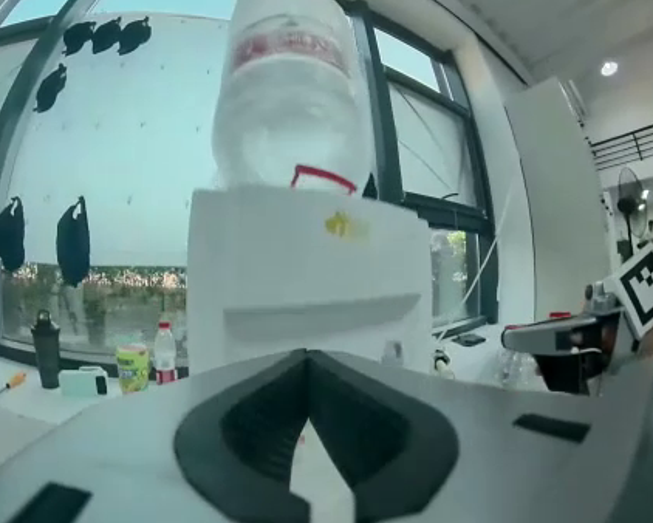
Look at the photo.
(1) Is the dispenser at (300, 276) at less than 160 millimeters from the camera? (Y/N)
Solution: N.
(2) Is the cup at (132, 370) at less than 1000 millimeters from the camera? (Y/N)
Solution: Y.
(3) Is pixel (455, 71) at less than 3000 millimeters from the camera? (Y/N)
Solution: Y.
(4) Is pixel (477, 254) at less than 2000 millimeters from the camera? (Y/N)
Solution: Y.
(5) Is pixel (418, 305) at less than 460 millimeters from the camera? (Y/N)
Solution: Y.
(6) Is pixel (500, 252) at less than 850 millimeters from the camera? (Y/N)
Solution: N.
